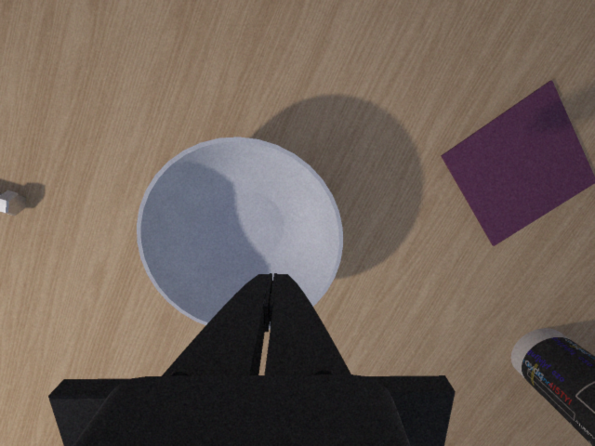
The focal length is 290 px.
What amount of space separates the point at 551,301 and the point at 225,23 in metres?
0.404

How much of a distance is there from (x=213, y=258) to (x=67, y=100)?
17.8 centimetres

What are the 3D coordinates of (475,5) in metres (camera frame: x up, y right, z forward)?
(0.172, 0.140, 0.229)

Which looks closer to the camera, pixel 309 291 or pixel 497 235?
pixel 309 291

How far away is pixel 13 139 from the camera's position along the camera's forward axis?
0.247 meters

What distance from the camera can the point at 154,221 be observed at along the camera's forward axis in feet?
0.748

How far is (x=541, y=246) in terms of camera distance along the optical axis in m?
0.284

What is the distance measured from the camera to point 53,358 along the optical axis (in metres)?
0.304

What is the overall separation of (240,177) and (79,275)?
0.187m

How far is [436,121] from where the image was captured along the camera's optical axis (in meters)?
0.251

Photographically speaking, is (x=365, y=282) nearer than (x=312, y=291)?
No

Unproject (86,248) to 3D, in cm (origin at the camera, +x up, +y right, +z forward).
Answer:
(-2.4, -19.8, 27.4)

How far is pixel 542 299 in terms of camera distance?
0.982 feet

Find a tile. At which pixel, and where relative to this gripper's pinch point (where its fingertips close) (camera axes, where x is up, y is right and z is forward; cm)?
(521, 164), offset (8.2, 21.2, 11.9)

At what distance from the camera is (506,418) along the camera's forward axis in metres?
0.339

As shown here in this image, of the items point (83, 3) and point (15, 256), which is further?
point (15, 256)

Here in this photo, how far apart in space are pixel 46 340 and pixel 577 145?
1.773 ft

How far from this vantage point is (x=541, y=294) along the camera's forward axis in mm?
298

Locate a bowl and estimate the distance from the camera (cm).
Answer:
[236,224], 26.7 cm
